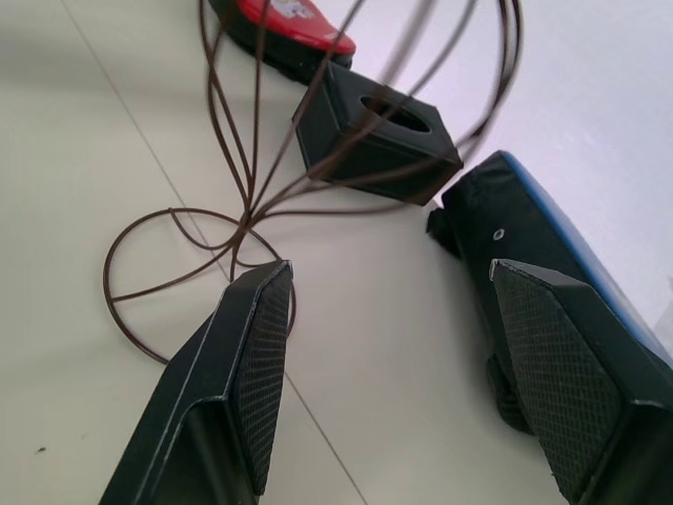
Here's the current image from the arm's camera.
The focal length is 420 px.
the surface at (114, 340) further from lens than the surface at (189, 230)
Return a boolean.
false
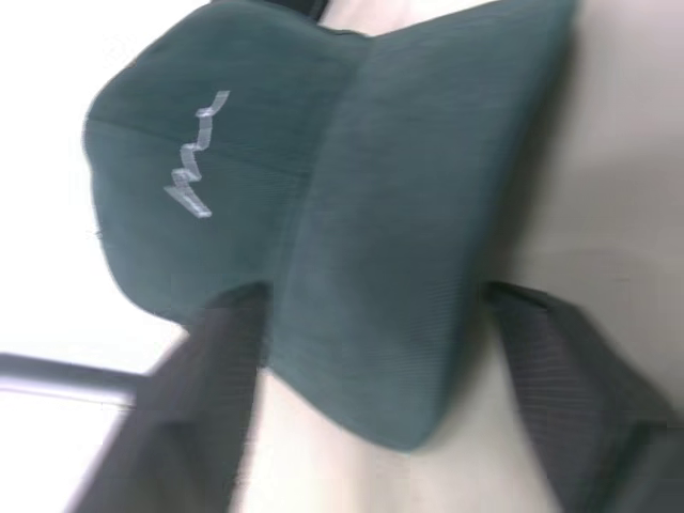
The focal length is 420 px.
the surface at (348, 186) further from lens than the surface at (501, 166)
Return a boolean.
true
